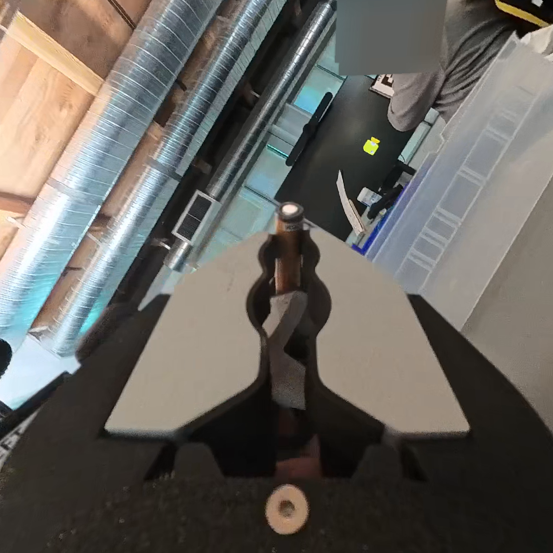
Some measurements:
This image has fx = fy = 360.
When you look at this photo, can you tell me which of the two, the spot at column 215, row 264 or the spot at column 339, row 117, is positioned farther away from the camera that took it? Answer: spot at column 339, row 117
How far does the spot at column 215, row 264 sit from the spot at column 182, row 422 (m)? Answer: 0.05
What's the as-the-crow-flies distance from the spot at column 94, row 160 to the spot at column 48, row 364 (m)? Answer: 2.04
Depth estimate for the spot at column 422, row 101, please. (in m) Answer: 1.22
What depth does the camera see the spot at column 48, row 364 at (m)? Answer: 3.56
Is the camera more than 0.09 meters away from the spot at column 182, row 422? True or false? Answer: false
